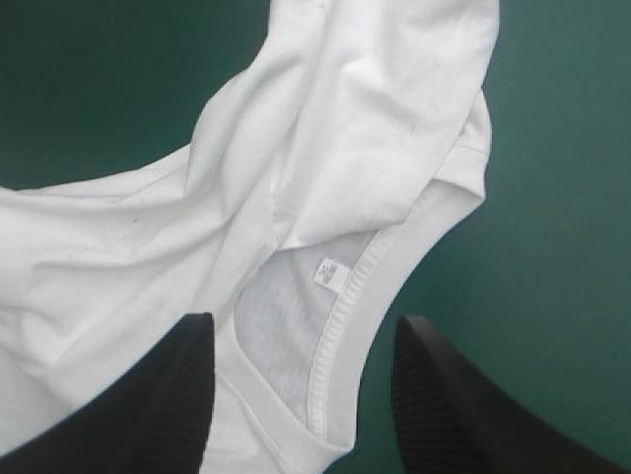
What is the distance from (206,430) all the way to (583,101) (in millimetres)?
245

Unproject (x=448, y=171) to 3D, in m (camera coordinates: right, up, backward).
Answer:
(0.067, 0.033, -0.288)

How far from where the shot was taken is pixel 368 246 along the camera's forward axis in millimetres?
294

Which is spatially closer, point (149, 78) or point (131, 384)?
point (131, 384)

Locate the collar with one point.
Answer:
(355, 302)

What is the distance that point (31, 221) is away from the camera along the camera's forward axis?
1.069ft

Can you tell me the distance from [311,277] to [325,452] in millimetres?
92

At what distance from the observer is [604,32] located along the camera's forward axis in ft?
0.90

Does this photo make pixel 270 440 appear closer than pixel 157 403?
No

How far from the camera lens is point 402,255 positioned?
293mm

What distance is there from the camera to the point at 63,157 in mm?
325

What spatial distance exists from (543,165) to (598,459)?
231 millimetres

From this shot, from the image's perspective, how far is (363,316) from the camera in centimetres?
29.7

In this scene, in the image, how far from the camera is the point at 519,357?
288 millimetres

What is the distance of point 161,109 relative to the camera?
31.4 centimetres

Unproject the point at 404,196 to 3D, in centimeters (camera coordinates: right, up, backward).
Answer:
(4.6, 2.1, -29.0)

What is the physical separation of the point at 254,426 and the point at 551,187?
0.651ft
